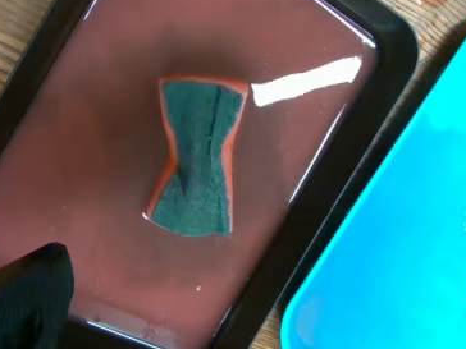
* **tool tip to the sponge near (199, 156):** 15.2 cm
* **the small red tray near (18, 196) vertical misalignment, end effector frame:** down by 7.6 cm
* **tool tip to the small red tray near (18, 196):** 21.2 cm
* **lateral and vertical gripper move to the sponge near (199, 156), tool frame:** left by 4.3 cm; down by 5.3 cm
